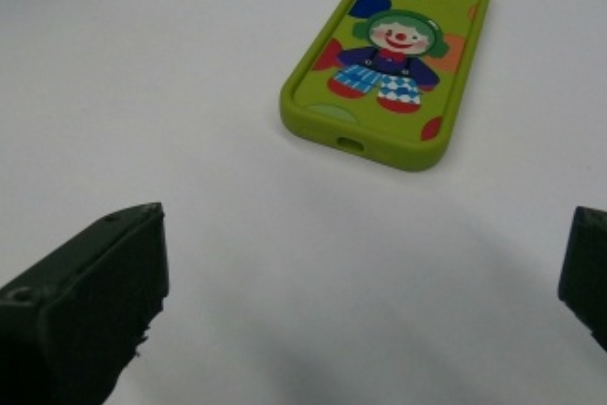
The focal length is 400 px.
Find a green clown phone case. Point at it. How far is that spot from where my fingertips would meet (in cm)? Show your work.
Where the fingertips would meet: pixel (354, 216), depth ≈ 11.2 cm
Green clown phone case: pixel (374, 88), depth ≈ 18.2 cm
Ahead = object depth - fingertip depth = 18.2 - 11.2 = 7.0 cm
Right of the fingertips ≈ 1.4 cm
Down from the fingertips ≈ -5.3 cm
Total distance = sqrt(ahead^2 + right^2 + down^2) = sqrt(7.0^2 + 1.4^2 + (-5.3)^2) = 8.9 cm
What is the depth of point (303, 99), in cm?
17.7
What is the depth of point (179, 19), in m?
0.229
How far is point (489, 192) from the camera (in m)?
0.163
